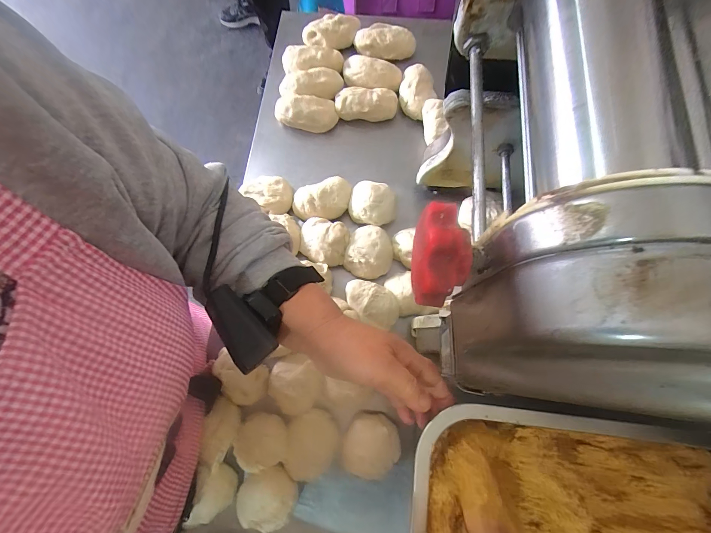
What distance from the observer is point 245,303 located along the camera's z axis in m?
0.262

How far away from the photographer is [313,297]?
27.6cm

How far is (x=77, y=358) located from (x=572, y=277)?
22.8 centimetres

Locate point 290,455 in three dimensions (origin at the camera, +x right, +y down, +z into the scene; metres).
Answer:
(-0.074, 0.217, 0.361)

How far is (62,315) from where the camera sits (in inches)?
6.25

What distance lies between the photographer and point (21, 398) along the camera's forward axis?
13.8cm

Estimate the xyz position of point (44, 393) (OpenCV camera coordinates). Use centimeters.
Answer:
(-14.3, 5.9, 14.5)

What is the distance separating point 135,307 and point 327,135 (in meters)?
0.420

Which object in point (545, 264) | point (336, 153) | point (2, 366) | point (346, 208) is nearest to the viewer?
point (545, 264)

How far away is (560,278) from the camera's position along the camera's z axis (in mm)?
102

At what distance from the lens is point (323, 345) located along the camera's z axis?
25.9 cm

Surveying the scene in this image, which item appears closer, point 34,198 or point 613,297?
point 613,297

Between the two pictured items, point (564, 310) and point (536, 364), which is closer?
point (564, 310)

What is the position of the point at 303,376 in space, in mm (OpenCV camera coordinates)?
(-63, 134, 384)

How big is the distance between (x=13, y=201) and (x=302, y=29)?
0.570m

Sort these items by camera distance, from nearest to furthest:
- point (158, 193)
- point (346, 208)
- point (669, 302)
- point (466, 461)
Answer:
point (669, 302) < point (158, 193) < point (466, 461) < point (346, 208)

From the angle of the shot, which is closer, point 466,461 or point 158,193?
point 158,193

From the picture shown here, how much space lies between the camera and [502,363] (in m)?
0.155

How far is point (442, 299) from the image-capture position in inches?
5.34

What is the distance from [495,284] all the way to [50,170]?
0.210 metres

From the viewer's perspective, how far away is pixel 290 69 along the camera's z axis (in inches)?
20.59

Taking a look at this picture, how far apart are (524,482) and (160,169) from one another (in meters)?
0.399

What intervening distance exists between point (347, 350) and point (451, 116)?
26.6cm
